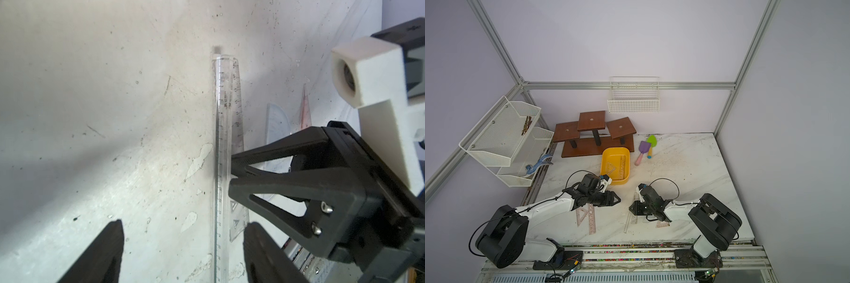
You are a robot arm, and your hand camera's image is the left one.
the protractor at column 276, row 126 lateral offset from jaws: 10 cm to the right.
the protractor at column 276, row 126 approach-axis distance ahead of gripper: 15 cm.
